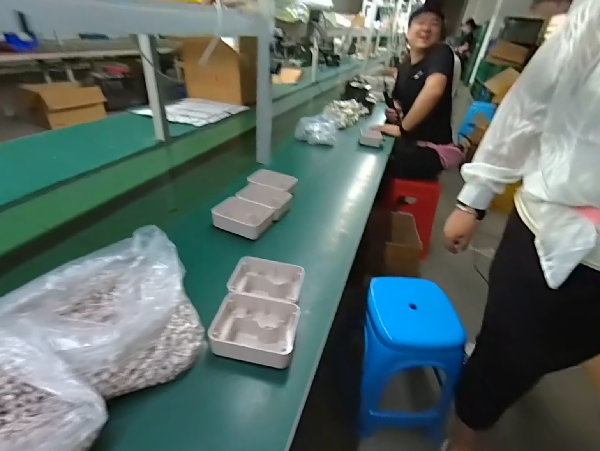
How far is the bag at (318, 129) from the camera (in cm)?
133.2
